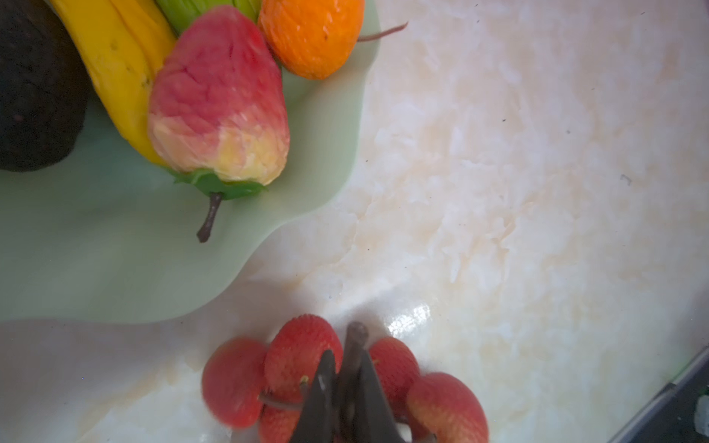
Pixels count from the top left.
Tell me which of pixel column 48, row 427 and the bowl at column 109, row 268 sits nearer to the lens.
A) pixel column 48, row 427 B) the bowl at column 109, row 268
B)

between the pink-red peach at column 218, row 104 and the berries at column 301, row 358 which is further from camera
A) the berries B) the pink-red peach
A)

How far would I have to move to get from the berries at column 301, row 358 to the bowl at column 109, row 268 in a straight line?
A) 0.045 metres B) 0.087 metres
B)

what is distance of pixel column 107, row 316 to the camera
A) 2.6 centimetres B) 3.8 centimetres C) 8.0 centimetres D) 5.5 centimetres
C)

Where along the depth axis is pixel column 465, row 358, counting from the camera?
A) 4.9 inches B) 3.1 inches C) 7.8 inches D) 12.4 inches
C)

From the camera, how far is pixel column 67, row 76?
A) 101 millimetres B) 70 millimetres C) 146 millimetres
A)

